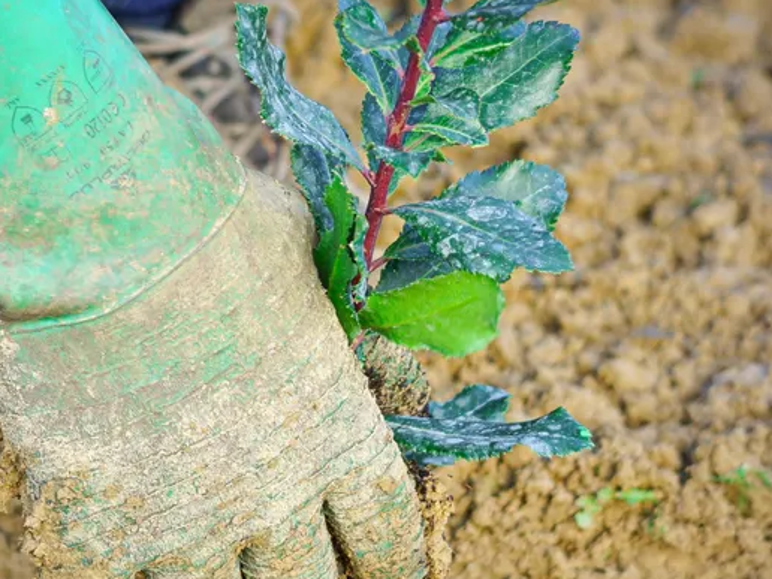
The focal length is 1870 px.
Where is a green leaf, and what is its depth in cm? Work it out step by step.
Pixel: (329, 226)
Opposite edges: (313, 147), (353, 334)
Span in the image = √((353 - 313)² + (334 - 147)²) = 191 px
Physical span ≈ 6.0 cm
Distance from the camera = focal length × physical span / span in the image = 1870 × 6.0 / 191 = 58.7 cm
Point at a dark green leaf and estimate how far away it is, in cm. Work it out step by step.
Pixel: (483, 436)
Opposite edges: (394, 439), (590, 434)
Span in the image = √((590 - 394)² + (439 - 434)²) = 196 px
Physical span ≈ 6.3 cm
Distance from the camera = focal length × physical span / span in the image = 1870 × 6.3 / 196 = 60.1 cm
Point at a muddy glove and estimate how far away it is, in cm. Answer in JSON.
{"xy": [114, 319], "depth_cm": 56.4}
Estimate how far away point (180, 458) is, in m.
0.572
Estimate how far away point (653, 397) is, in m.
0.779
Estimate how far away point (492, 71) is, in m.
0.553
